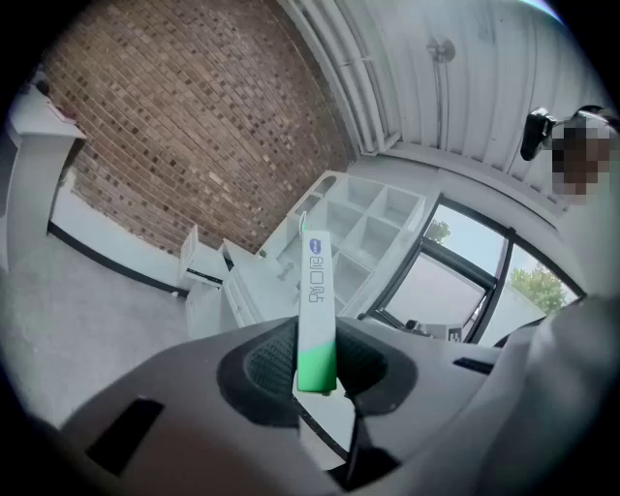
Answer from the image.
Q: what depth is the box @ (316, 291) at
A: About 0.10 m
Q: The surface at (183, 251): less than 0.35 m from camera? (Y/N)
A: N
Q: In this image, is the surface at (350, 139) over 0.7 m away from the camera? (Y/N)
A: Y
